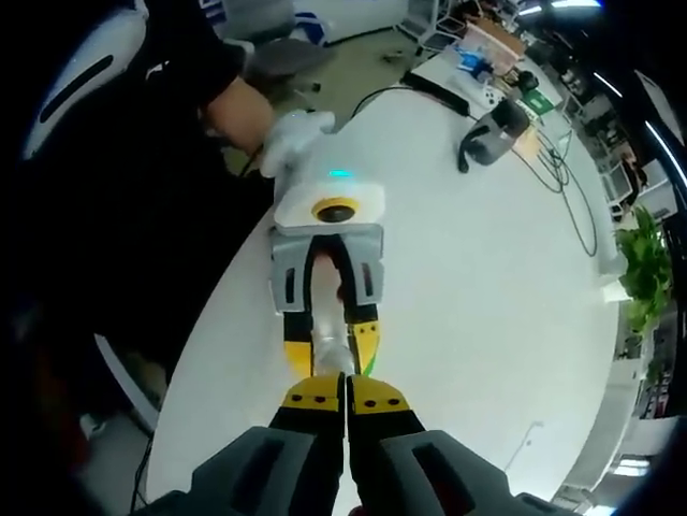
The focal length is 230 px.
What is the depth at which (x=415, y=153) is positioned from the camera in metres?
0.31

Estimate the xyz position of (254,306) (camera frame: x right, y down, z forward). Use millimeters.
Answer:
(-104, 44, 223)

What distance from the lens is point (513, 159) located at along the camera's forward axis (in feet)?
1.27

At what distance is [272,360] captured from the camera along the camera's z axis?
8.45 inches

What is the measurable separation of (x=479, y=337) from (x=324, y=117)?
310 mm

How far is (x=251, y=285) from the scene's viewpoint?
0.23 meters

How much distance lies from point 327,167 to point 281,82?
178.5 centimetres

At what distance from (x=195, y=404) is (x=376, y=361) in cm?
22.3

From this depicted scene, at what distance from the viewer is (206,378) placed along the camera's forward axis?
7.55 inches

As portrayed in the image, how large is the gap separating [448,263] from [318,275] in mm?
167

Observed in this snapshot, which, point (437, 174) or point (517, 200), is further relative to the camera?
point (517, 200)

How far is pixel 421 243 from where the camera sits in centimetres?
28.0

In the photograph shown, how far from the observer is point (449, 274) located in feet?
0.92

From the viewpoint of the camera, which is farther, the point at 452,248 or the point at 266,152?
the point at 452,248

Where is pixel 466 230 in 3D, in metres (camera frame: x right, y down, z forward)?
(0.164, -0.051, 0.301)

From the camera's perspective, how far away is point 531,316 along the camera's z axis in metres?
0.30

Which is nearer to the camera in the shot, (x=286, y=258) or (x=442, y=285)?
(x=286, y=258)
